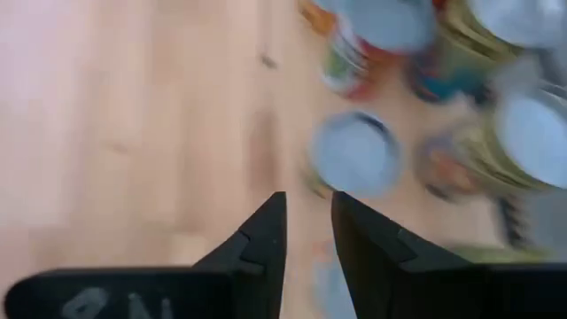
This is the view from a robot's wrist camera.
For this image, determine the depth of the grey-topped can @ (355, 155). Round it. 0.21 m
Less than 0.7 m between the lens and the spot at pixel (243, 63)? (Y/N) Y
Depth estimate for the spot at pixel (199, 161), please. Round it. 0.39 m
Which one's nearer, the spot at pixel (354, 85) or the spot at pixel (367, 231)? the spot at pixel (367, 231)
